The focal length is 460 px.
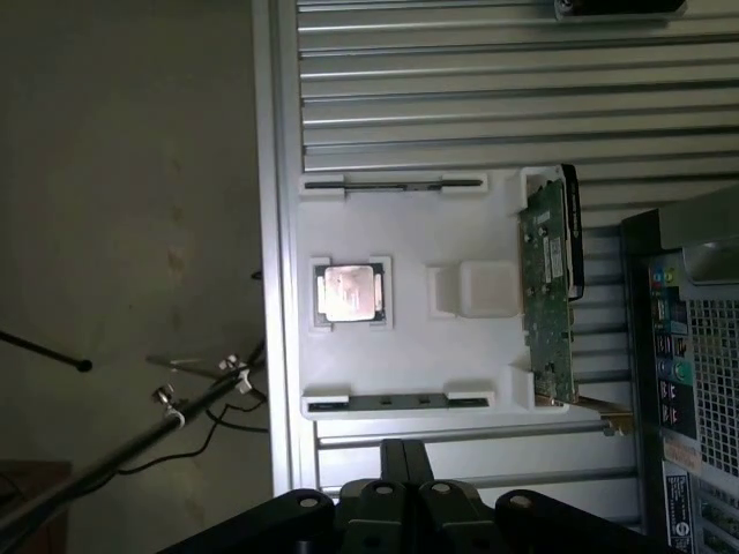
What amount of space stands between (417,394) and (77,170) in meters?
1.304

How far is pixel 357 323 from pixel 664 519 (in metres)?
0.284

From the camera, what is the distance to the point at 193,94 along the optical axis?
125.8cm

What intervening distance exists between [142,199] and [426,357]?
3.782 ft

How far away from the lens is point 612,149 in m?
0.377

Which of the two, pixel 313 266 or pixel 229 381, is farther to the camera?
pixel 229 381

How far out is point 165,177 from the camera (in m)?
1.250

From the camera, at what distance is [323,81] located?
14.85 inches

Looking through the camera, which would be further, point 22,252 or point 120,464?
point 22,252

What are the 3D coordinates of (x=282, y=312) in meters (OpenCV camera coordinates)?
(-0.070, 0.024, 0.369)

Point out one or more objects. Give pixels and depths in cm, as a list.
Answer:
- white fixture tray (404, 335): 35.8 cm
- upright green expansion card (549, 290): 30.8 cm
- ram stick (398, 399): 34.7 cm
- square silver processor chip (348, 292): 34.6 cm

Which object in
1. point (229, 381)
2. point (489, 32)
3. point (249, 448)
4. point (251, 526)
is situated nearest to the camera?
point (251, 526)

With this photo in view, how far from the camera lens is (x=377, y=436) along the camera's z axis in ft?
1.198

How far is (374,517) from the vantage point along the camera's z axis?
0.307ft

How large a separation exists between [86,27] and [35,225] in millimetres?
584

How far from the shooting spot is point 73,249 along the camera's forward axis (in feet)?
4.095

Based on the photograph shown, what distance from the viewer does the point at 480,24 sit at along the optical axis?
0.380 metres

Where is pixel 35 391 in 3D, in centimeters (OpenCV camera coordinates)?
(-91.2, 30.0, 122.9)
